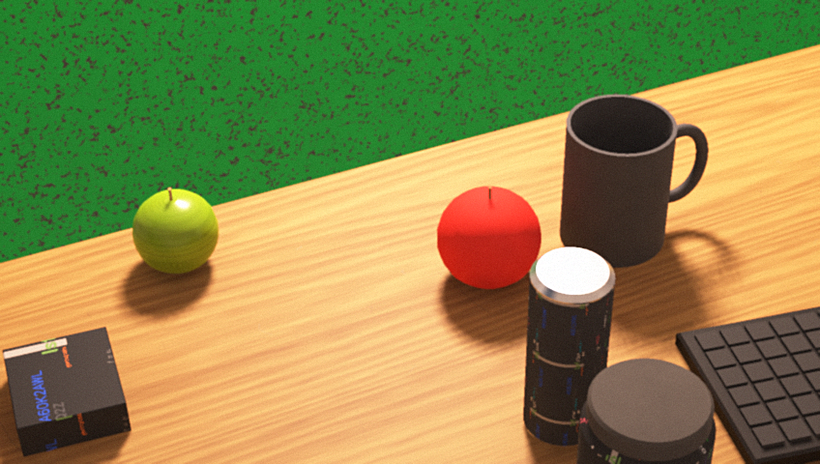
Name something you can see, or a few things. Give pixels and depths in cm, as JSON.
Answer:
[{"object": "can", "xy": [565, 340], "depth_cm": 91.6}, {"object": "jar", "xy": [647, 416], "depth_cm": 82.5}]

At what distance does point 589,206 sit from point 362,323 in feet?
0.626

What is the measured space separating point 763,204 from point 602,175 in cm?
18.2

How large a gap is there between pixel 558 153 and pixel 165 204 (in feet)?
1.132

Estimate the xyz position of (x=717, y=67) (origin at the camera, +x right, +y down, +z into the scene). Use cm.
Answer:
(38.3, -20.6, 183.5)

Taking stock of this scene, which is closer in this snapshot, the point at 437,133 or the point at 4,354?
the point at 4,354

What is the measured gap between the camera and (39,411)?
97.5 cm

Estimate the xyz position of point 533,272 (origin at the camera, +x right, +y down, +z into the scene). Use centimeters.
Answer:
(7.7, 2.5, 91.7)

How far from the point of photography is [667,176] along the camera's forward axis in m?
1.095

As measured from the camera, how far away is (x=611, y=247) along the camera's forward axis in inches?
43.85

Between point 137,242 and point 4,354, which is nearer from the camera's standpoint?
point 4,354

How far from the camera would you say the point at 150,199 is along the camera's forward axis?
110.9 centimetres

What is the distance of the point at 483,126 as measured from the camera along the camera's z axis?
173.1cm

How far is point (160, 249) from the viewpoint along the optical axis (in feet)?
3.580

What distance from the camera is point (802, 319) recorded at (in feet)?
3.447

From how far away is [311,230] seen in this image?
1.167m

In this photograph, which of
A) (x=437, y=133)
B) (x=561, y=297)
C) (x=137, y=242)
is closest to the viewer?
(x=561, y=297)

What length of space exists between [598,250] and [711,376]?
152mm
